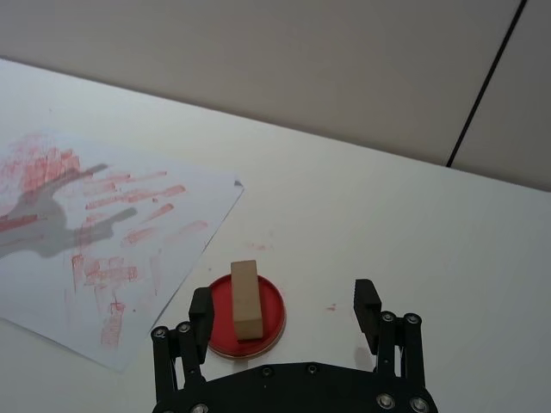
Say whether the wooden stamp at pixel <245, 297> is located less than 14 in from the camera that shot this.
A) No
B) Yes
B
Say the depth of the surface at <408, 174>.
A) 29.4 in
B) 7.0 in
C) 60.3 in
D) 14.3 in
D
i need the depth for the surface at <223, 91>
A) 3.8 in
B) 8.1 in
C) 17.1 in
C
